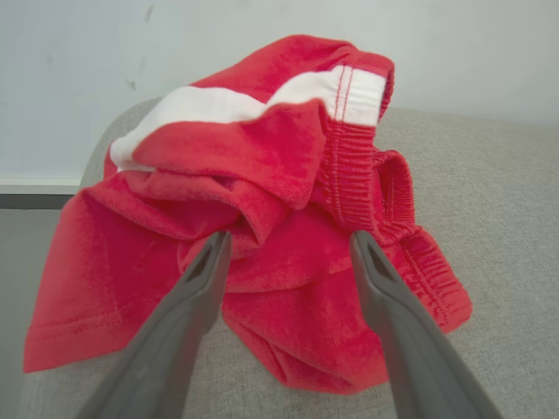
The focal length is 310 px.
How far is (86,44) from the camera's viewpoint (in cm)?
37.6

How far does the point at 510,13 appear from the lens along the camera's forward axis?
0.368 metres

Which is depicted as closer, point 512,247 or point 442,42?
point 512,247

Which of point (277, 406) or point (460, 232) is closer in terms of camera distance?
point (277, 406)

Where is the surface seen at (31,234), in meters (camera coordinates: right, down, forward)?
(-0.402, 0.041, 0.502)

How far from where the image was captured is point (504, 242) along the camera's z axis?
0.167 m

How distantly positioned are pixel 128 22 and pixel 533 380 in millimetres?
472

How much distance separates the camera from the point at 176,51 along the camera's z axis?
15.30 inches

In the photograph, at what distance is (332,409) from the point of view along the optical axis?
10.9cm

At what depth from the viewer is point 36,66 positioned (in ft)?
1.276

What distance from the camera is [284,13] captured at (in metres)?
0.364

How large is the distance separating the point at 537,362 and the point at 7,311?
590mm

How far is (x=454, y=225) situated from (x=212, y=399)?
155 mm

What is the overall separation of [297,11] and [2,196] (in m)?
0.552

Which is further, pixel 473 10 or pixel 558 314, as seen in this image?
pixel 473 10

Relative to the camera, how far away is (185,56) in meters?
0.395

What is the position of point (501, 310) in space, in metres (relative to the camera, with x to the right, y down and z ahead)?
(0.110, 0.050, 0.138)
